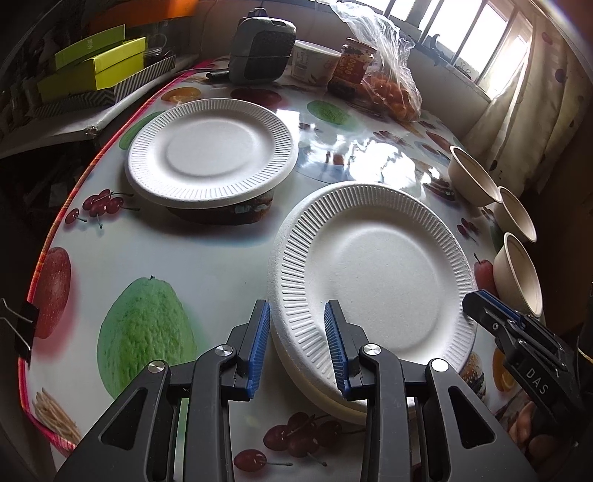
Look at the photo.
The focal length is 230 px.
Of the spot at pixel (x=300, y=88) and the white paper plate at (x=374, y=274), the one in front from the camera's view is the white paper plate at (x=374, y=274).
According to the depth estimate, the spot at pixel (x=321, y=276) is 14.7 centimeters from the camera.
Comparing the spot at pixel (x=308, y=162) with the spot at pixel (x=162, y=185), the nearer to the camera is the spot at pixel (x=162, y=185).
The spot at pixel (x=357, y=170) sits 24.9 centimeters from the camera.
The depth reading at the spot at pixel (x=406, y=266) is 16.6 centimeters.
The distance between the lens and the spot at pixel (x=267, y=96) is 30.8 centimeters.
